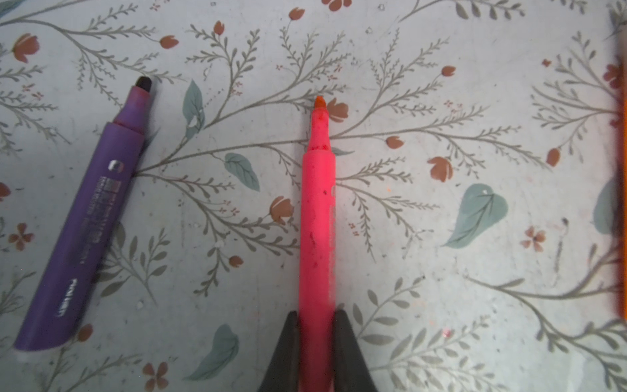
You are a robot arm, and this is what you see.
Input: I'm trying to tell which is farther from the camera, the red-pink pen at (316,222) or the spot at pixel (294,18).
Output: spot at pixel (294,18)
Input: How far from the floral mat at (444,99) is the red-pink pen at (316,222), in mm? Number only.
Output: 85
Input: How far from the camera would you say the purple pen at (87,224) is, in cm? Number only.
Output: 10.0
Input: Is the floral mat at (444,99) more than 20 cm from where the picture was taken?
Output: no
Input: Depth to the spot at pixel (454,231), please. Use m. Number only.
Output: 0.102
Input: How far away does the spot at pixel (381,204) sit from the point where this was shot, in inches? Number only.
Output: 4.1
